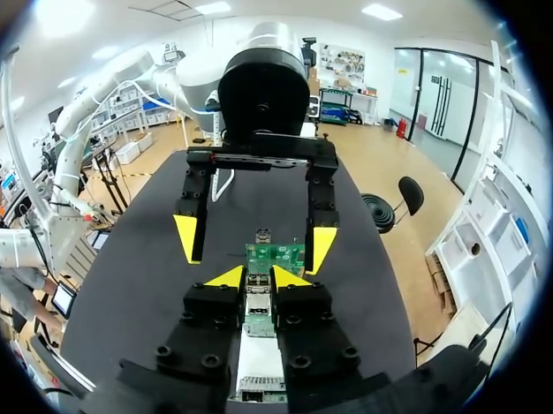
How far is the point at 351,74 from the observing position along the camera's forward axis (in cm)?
291.9

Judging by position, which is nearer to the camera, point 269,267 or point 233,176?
point 269,267

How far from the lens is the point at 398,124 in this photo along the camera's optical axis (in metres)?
3.15

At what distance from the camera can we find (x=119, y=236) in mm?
344

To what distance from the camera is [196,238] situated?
13.1cm

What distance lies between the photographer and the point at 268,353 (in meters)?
0.21

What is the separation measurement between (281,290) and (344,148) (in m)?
2.70

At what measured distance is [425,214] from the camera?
4.885 feet

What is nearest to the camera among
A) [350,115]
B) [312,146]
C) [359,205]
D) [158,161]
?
[312,146]

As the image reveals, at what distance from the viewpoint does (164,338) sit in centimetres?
20.2

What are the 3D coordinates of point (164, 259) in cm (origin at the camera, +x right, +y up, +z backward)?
(-22.4, -11.0, -31.8)

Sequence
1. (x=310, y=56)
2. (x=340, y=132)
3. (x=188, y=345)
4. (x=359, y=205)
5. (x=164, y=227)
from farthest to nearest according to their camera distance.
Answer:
(x=340, y=132) > (x=310, y=56) > (x=359, y=205) > (x=164, y=227) > (x=188, y=345)

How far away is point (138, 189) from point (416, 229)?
2.95 m

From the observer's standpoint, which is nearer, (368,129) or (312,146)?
(312,146)

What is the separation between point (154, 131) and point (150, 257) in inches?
165.45

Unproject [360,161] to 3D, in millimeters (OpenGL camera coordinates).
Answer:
(1103, 585, -2199)

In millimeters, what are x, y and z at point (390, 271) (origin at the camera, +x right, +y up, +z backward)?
(233, -133, -314)

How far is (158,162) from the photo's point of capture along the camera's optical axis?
7.135 ft

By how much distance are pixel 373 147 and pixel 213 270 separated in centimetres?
299.6

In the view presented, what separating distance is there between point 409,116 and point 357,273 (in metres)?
4.45

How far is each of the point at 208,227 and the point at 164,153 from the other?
8.781ft

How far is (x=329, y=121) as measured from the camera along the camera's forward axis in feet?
10.53

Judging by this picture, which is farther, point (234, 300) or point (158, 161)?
point (158, 161)
